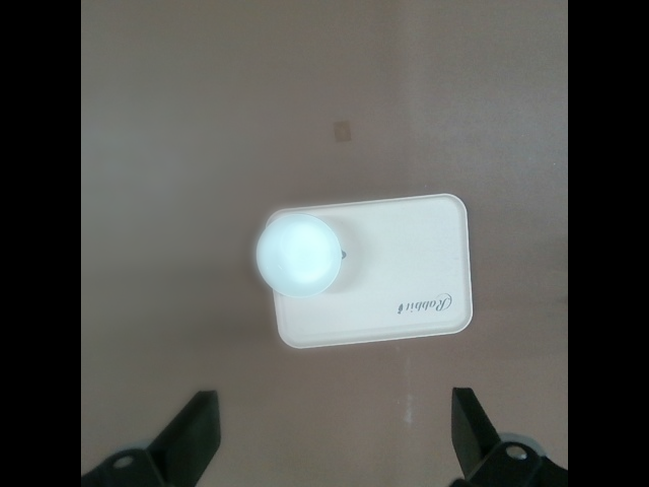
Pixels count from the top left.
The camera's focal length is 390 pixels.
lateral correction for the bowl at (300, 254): left: 0.083 m
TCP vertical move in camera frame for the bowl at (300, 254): up
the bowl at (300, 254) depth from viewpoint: 0.593 m
